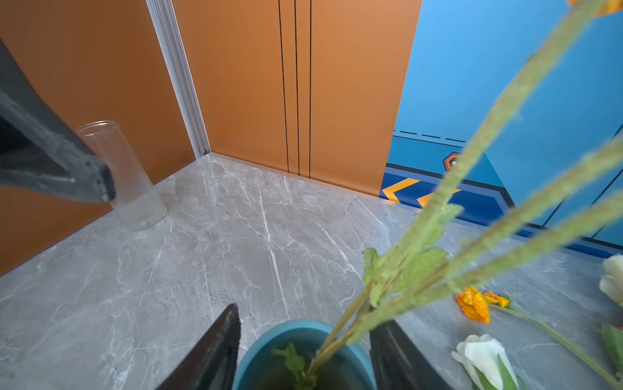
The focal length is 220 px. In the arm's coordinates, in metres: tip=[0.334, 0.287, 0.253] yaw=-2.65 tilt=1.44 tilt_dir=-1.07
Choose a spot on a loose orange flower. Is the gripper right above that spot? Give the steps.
Loose orange flower: at (474, 305)
Where the gripper would land: below the image
Offset right in the image ≈ 0.240 m
Offset up in the image ≈ 0.118 m
Image right, in the arm's axes = (cos(yaw), sin(yaw)) = (cos(-2.65), sin(-2.65)) = (-0.882, -0.472)
Image up, in the arm's axes = (-sin(yaw), cos(yaw)) = (0.472, -0.882)
Move = offset right × image right + offset up × image up = 0.240 × (-0.882, -0.472) + 0.118 × (0.472, -0.882) = (-0.156, -0.217) m
Target = tip + move = (0.334, 0.287) + (-0.156, -0.217) = (0.178, 0.070) m
Distance to move = √((-0.156)² + (-0.217)²) = 0.267 m
Lined up (within 0.02 m)? 0.267 ≥ 0.02, so no
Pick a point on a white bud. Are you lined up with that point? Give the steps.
White bud: at (482, 354)
Where the gripper would land: below the image
Offset right in the image ≈ 0.208 m
Offset up in the image ≈ 0.059 m
Image right, in the arm's axes = (cos(yaw), sin(yaw)) = (cos(-2.65), sin(-2.65)) = (-0.882, -0.472)
Image up, in the arm's axes = (-sin(yaw), cos(yaw)) = (0.472, -0.882)
Move = offset right × image right + offset up × image up = 0.208 × (-0.882, -0.472) + 0.059 × (0.472, -0.882) = (-0.156, -0.150) m
Target = tip + move = (0.334, 0.287) + (-0.156, -0.150) = (0.178, 0.137) m
Distance to move = √((-0.156)² + (-0.150)²) = 0.216 m
Lined up (within 0.02 m)? 0.216 ≥ 0.02, so no
